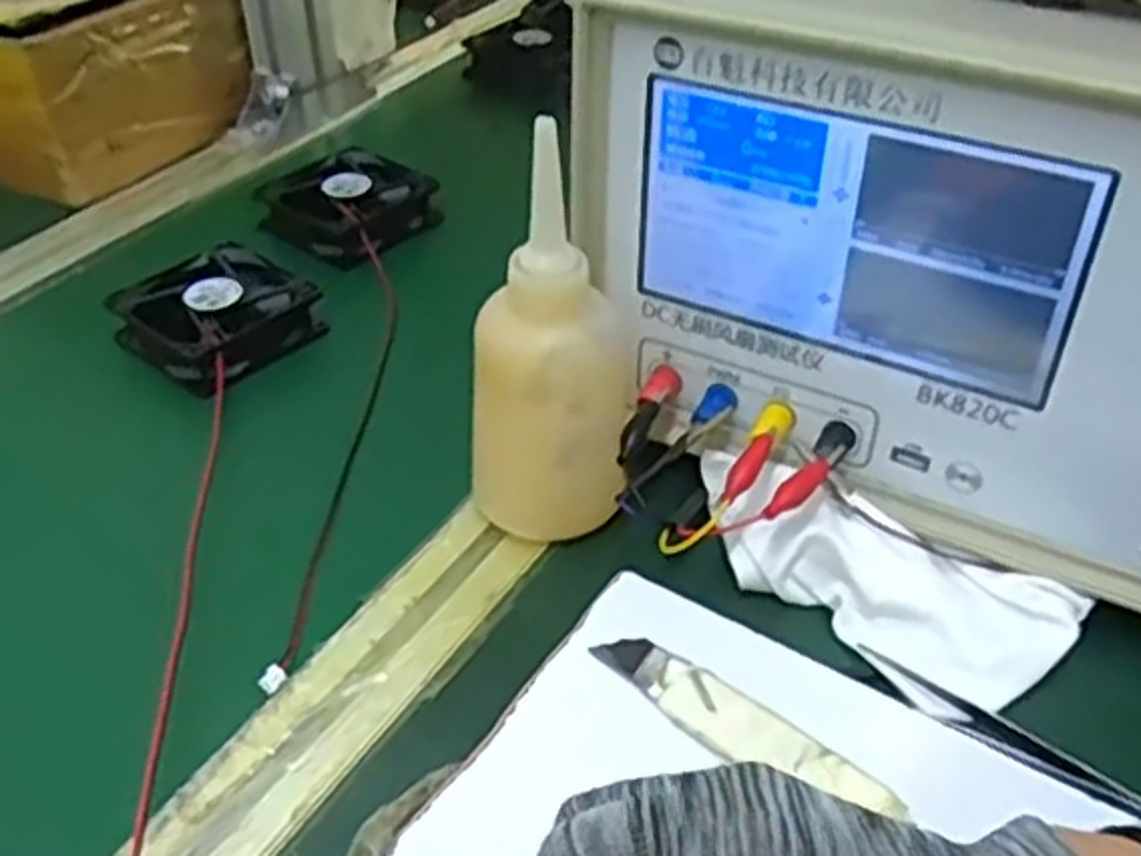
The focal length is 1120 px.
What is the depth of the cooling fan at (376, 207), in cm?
65.1
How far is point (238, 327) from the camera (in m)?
0.551
